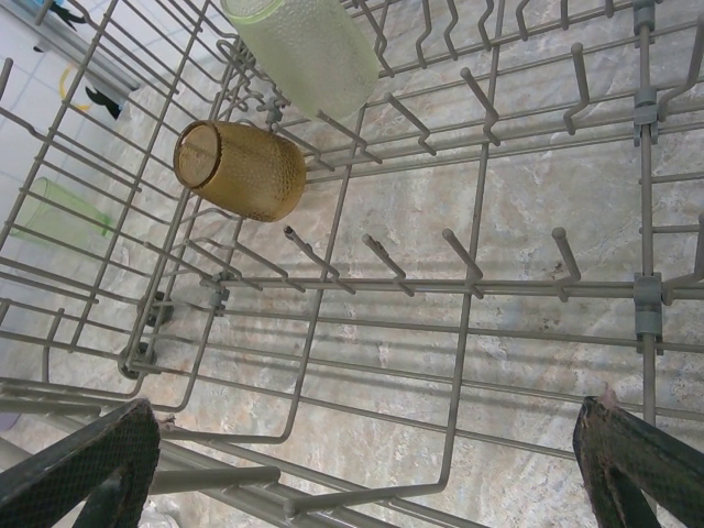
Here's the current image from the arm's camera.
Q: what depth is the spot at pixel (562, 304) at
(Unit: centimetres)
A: 25.3 cm
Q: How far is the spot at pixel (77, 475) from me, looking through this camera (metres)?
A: 0.070 m
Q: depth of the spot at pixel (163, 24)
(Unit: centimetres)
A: 63.6 cm
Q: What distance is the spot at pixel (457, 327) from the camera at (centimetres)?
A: 28.1 cm
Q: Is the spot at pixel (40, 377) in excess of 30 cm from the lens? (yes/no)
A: yes
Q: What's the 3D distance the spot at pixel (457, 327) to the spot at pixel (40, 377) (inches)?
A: 21.4 in
